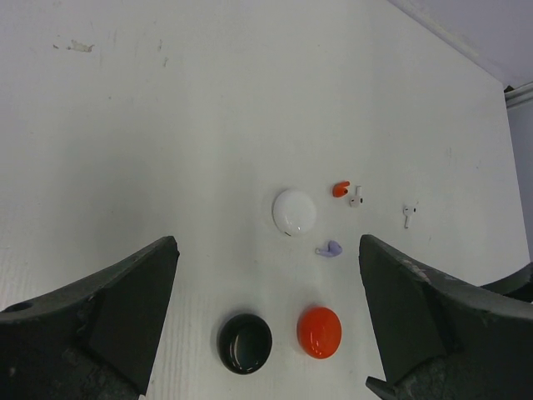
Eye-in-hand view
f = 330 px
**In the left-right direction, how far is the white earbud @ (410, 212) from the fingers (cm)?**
Right by 20.0 centimetres.

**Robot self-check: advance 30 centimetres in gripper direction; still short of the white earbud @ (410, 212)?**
No.

